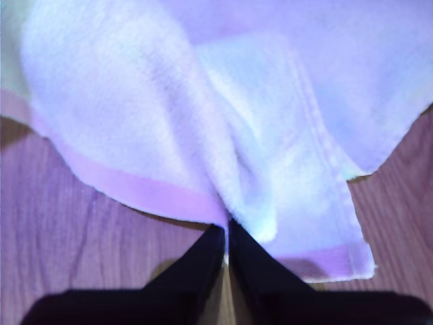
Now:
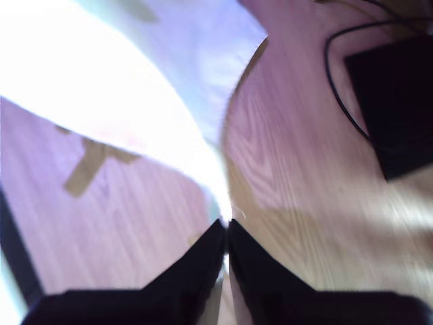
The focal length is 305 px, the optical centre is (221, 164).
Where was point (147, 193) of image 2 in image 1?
out of view
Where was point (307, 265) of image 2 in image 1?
out of view
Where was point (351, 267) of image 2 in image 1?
out of view
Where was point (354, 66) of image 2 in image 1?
out of view
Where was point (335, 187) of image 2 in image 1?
out of view
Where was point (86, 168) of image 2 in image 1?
[33, 236]
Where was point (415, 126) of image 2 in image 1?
out of view
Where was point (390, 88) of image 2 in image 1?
out of view
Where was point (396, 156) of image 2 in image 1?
out of view
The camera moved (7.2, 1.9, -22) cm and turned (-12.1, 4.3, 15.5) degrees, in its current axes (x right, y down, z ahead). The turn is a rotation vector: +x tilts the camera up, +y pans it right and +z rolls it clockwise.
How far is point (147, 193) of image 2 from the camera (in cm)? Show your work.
Same point in image 1: out of view, so can't triangulate
Depth ≈ 35.7 cm
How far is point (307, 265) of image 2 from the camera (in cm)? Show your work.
Same point in image 1: out of view, so can't triangulate
Depth ≈ 38.8 cm
